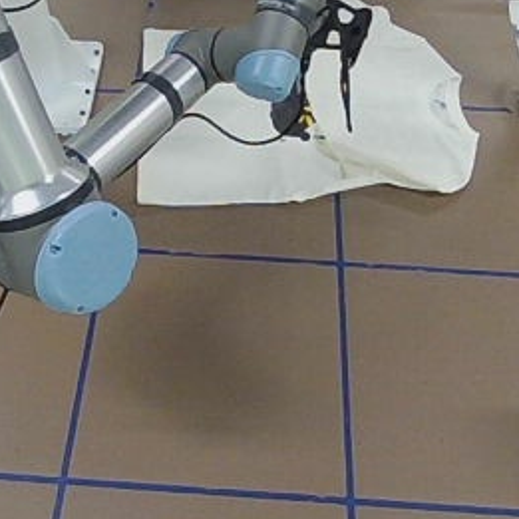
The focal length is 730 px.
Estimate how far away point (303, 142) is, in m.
1.40
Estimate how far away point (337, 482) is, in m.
1.02
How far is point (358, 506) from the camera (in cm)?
100.3
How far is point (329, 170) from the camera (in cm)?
135.6
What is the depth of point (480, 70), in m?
1.52
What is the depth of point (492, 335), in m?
1.16
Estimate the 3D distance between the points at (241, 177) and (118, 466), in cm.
58.0
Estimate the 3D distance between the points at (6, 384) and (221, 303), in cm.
35.7
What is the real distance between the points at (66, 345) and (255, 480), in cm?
35.9
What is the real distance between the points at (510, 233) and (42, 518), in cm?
89.7
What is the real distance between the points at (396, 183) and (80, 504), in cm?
77.4
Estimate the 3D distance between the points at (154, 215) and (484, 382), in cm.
60.8
